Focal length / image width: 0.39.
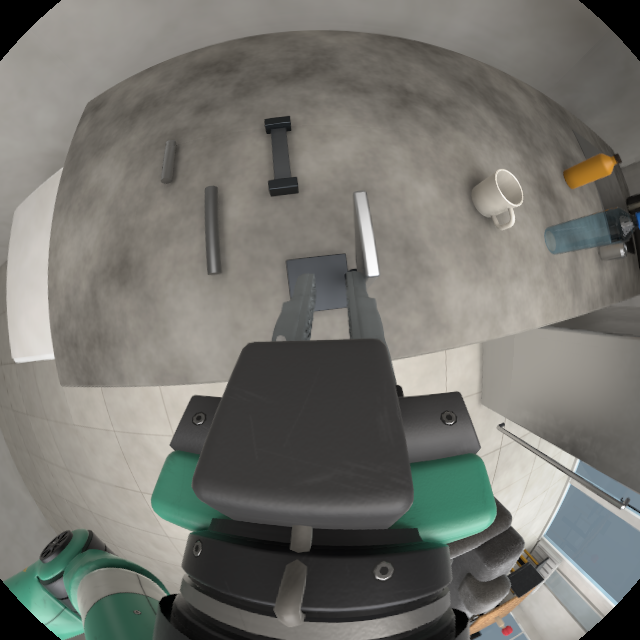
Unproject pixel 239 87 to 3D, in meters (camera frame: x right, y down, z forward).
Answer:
(-0.186, -0.537, 0.371)

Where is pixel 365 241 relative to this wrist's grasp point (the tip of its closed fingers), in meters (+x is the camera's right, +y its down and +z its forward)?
(0.016, -0.016, -0.042)

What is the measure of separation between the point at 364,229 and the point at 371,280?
0.108 feet

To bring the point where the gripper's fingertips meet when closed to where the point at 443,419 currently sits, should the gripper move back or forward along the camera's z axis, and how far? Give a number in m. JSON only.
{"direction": "back", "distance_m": 0.113}

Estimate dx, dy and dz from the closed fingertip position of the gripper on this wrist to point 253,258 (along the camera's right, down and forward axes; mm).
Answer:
(-119, -79, 231)

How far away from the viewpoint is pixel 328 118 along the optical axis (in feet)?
1.276

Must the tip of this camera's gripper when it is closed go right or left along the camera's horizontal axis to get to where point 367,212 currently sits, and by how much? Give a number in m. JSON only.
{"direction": "right", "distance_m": 0.018}

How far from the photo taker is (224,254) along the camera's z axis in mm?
394

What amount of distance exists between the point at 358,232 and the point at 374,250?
18 mm

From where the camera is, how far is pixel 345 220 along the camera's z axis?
403 mm

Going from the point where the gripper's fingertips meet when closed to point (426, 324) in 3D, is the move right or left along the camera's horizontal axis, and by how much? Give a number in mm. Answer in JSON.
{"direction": "right", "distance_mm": 185}

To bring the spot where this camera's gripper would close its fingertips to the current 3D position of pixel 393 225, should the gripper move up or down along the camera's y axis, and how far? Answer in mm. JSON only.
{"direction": "up", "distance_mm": 144}

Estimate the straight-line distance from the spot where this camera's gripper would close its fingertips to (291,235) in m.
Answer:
0.266

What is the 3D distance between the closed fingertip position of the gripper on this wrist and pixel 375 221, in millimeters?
295

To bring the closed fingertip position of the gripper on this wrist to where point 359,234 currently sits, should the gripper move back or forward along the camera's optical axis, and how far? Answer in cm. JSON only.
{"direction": "back", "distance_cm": 3.9}

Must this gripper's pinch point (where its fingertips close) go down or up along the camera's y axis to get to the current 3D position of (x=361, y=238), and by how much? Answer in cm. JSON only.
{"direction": "up", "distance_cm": 1.8}

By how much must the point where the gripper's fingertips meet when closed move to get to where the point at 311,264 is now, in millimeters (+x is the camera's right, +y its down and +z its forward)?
(-21, -65, 229)

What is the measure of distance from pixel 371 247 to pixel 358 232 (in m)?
0.017

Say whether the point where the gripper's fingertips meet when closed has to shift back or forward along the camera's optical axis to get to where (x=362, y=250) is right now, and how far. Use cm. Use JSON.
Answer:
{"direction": "back", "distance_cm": 4.1}

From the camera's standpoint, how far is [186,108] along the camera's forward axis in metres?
0.367
